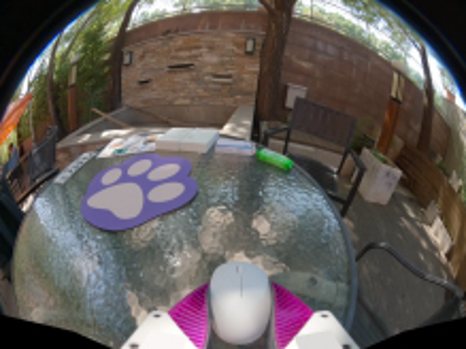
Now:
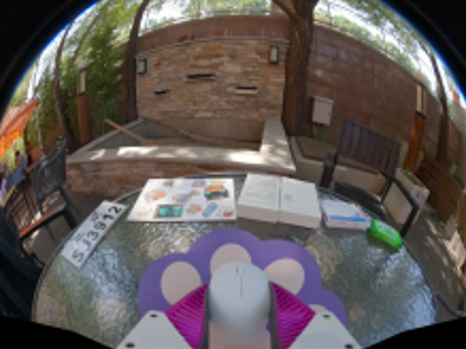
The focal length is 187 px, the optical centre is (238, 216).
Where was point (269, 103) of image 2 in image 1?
[243, 90]
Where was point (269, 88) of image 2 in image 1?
[244, 76]
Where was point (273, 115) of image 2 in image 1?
[247, 101]
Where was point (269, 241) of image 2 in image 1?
[168, 157]
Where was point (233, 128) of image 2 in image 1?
[209, 114]
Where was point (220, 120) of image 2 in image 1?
[197, 106]
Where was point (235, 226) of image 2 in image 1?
[153, 153]
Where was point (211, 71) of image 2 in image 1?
[191, 61]
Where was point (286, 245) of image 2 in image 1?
[177, 159]
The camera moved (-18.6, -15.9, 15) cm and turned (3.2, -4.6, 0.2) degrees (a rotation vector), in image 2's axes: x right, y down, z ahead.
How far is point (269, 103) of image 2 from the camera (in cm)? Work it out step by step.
Same point in image 1: (243, 90)
Lens distortion: too large to triangulate
Estimated depth ≈ 244.1 cm
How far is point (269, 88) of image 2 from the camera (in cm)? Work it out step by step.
Same point in image 1: (244, 76)
Lens distortion: too large to triangulate
Estimated depth ≈ 228.4 cm
